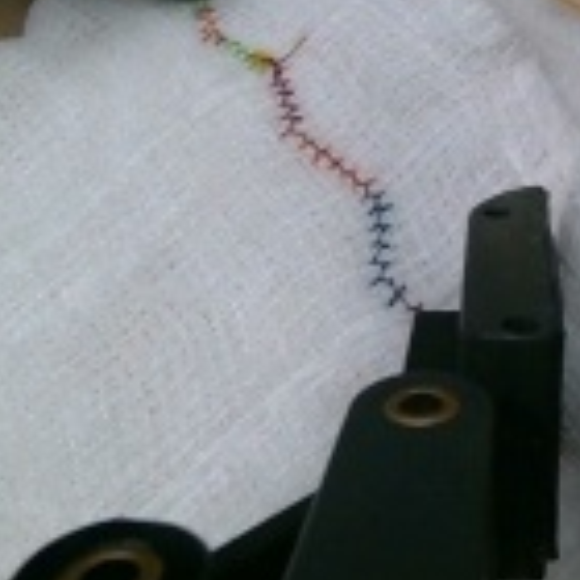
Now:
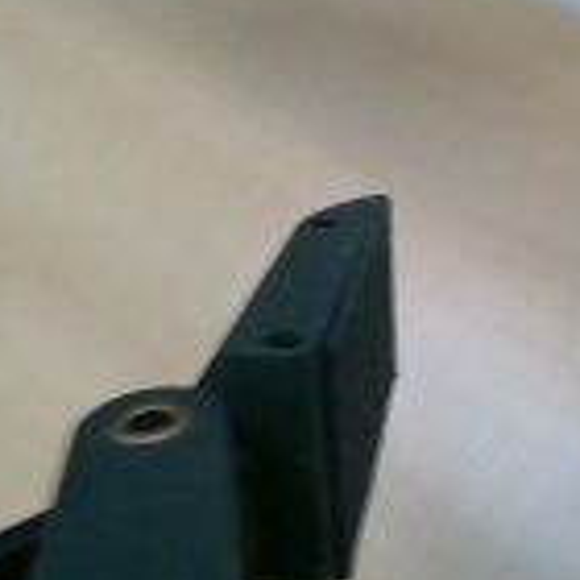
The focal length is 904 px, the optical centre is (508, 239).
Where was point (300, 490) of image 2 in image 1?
on the gripper
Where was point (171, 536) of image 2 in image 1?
on the gripper
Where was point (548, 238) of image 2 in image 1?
out of view
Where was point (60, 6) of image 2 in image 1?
out of view
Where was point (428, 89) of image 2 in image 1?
out of view
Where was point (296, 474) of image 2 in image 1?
on the gripper
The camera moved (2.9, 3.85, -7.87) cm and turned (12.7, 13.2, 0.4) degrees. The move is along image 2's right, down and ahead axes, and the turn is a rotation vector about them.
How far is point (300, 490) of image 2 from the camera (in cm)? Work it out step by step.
Same point in image 1: it moves with the camera, so can't triangulate
Estimated depth ≈ 7.4 cm
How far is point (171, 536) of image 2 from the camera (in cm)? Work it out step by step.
Same point in image 1: it moves with the camera, so can't triangulate
Estimated depth ≈ 5.7 cm
